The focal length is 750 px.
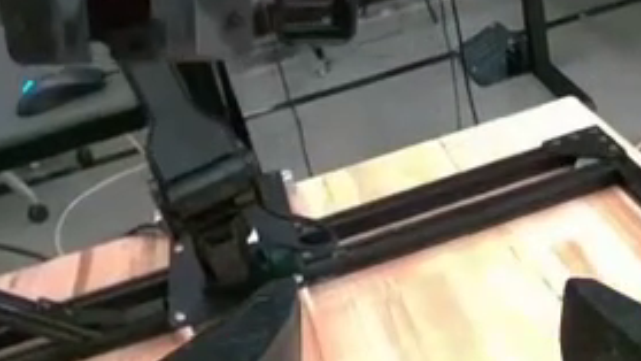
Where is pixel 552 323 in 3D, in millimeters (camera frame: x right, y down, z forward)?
(180, 111, 565)

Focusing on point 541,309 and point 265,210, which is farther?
point 265,210

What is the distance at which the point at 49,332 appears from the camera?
66.5cm

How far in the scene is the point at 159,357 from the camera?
65.6 cm

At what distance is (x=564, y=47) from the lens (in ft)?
9.674

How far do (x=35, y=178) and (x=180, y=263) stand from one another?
264.7 centimetres

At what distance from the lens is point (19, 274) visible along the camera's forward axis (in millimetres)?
831

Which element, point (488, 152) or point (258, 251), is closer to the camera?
point (258, 251)

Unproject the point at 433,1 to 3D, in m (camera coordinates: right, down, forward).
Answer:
(0.551, -0.871, 3.588)

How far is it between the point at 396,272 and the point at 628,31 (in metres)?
2.637

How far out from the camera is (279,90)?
10.572ft

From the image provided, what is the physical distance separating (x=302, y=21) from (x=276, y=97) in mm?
2854

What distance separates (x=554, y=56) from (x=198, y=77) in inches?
99.48

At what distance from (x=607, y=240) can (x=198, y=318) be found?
360mm

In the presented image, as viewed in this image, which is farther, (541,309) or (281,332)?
(541,309)

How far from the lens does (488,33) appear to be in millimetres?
2990

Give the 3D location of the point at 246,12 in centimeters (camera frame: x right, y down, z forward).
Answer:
(-2.9, -6.6, 29.8)

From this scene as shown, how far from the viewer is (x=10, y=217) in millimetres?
2889

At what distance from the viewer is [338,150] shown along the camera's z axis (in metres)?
2.629

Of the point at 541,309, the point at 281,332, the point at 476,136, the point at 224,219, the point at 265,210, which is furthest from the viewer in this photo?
the point at 476,136

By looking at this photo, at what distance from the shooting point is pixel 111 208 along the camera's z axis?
2738 millimetres

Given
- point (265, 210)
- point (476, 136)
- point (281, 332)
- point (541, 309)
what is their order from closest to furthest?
point (281, 332) < point (541, 309) < point (265, 210) < point (476, 136)

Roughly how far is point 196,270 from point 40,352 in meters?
0.154
